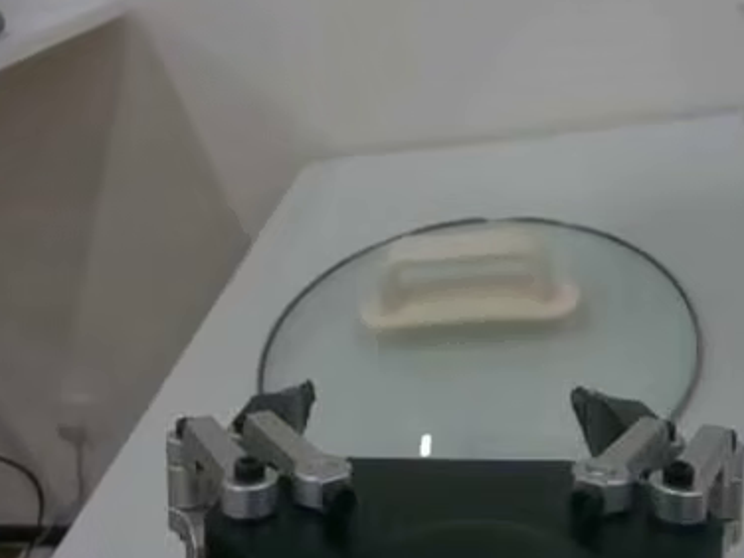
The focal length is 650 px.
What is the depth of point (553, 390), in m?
0.376
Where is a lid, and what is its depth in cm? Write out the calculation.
Location: (450, 388)
Edge pixels: (270, 339), (701, 339)
Size in the image = 701 - 270 = 431 px
Actual size ≈ 28.5 cm
Depth = focal length · actual size / size in the image = 650 · 28.5 / 431 = 43.0 cm
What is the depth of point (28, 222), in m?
0.873
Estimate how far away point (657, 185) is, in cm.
55.7
